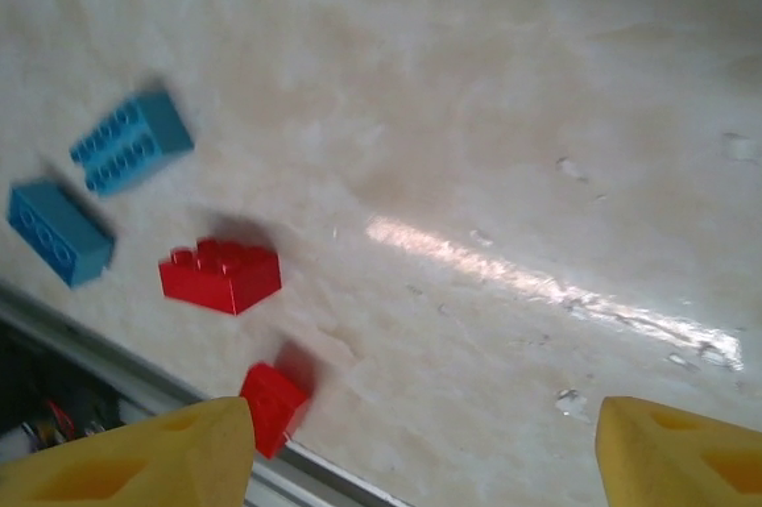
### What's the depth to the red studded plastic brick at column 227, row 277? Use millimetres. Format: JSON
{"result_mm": 231}

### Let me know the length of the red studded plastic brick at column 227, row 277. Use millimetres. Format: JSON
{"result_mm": 58}

